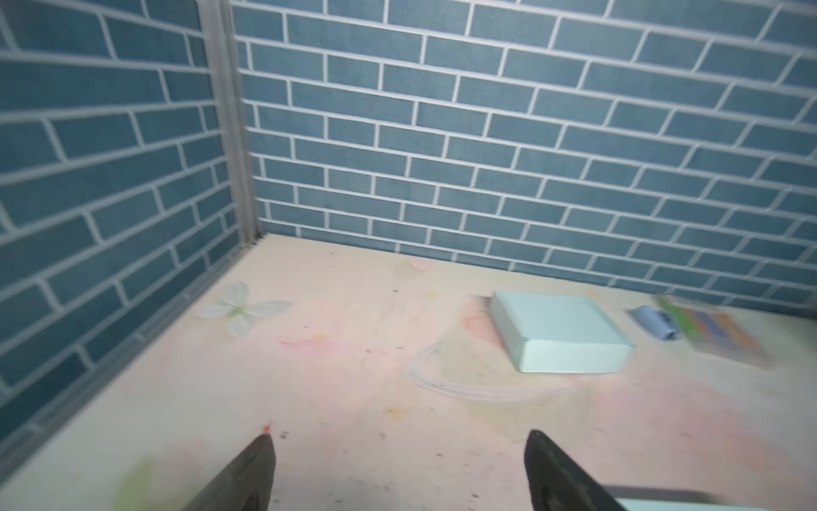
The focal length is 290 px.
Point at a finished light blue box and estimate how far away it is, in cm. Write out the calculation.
Position in the image: (560, 336)
Endpoints: (500, 331), (622, 333)
Size in pixels = √((622 − 500)² + (333 − 331)²) = 122 px
Physical size ≈ 16.2 cm
Depth = focal length × physical size ÷ size in pixels = 290 × 16.2 ÷ 122 = 38.5 cm
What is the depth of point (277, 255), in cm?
52.1
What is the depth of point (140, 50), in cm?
34.4
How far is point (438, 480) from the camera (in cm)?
25.6
